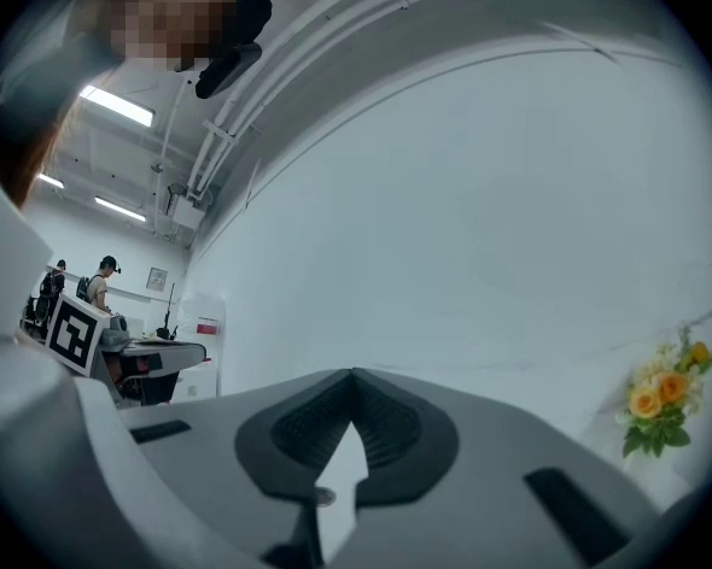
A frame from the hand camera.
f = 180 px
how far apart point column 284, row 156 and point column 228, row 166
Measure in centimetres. Around 193.7 cm
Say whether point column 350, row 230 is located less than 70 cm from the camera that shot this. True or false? True
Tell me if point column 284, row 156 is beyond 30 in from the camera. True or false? True
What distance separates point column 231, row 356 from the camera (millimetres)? Around 813 mm
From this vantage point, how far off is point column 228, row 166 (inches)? Around 83.1 in
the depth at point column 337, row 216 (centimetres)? Around 56.5 cm
